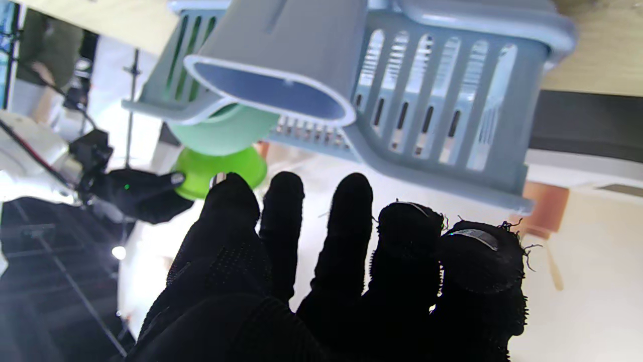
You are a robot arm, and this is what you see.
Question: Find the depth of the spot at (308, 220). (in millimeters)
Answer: Close to 775 mm.

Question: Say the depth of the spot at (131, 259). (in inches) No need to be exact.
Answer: It's about 48 in away.

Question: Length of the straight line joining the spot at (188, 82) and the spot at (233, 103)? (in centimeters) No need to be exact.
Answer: My estimate is 6 cm.

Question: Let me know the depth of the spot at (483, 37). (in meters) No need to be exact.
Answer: Depth: 0.21 m.

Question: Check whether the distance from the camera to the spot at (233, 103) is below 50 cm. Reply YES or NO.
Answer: YES.

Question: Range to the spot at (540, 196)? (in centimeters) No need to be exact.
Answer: About 46 cm.

